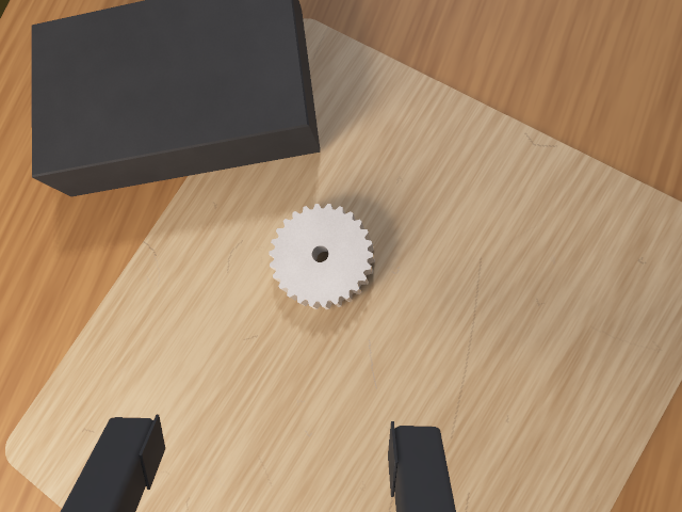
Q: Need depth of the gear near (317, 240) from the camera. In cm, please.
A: approx. 24.6 centimeters
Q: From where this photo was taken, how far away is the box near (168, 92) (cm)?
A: approx. 25.1 centimeters
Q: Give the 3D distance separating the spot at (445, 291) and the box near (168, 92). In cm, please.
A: approx. 16.2 centimeters
